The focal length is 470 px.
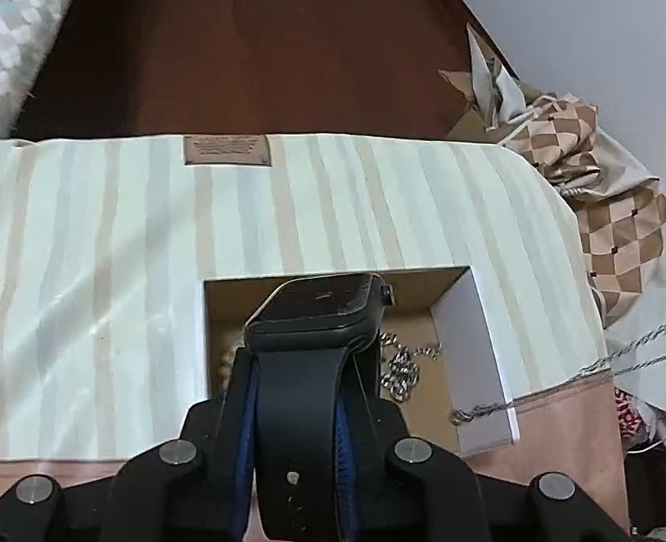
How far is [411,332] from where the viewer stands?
1.163 feet

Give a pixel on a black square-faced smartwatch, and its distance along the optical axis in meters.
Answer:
(314,324), 0.114 meters

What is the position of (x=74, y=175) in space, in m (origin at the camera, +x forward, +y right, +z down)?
(0.353, -0.219, -0.079)

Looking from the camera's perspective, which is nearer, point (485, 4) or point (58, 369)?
point (58, 369)

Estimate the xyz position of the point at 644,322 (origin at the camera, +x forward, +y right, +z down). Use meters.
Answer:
(0.739, 0.581, 0.105)

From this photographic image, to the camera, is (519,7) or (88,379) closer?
(88,379)

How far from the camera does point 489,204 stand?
42.7 centimetres

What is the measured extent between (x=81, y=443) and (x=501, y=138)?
810 mm

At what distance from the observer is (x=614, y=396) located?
37.1 centimetres

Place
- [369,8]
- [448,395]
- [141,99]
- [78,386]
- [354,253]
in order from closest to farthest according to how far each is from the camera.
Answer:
[78,386]
[448,395]
[354,253]
[141,99]
[369,8]

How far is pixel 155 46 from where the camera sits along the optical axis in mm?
1074

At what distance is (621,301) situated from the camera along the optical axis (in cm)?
69.1

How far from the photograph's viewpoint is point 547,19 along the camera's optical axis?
3.290ft

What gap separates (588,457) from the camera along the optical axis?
33.6cm

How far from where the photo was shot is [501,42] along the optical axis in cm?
121.5

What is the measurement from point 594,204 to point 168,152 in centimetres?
74.7

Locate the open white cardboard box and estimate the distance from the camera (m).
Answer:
[488,352], 0.287 m

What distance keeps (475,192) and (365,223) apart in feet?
0.39

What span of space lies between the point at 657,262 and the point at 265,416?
0.93m
